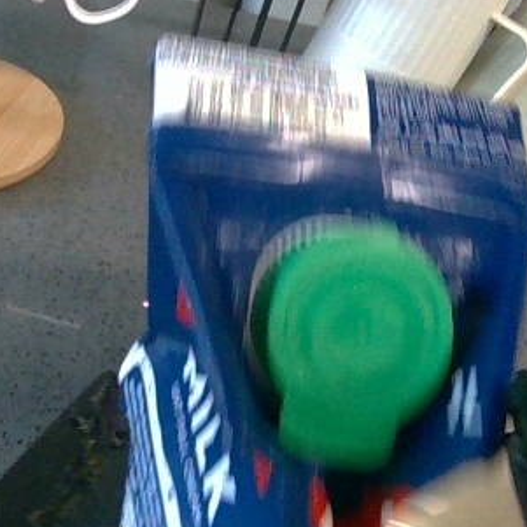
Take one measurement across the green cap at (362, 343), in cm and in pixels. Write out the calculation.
Physical span ≈ 2.5 cm
Edge pixels: (262, 354), (452, 335)
Span in pixels = √((452 − 262)² + (354 − 335)²) = 191 px
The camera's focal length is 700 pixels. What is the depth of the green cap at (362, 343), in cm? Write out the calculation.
Distance = focal length × physical span ÷ span in pixels = 700 × 2.5 ÷ 191 = 9.2 cm
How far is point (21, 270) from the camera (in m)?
0.34
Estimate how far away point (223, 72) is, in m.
0.11
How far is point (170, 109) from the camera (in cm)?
10.3
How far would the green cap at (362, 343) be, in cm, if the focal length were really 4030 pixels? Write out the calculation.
Distance = focal length × physical span ÷ span in pixels = 4030 × 2.5 ÷ 191 = 52.7 cm
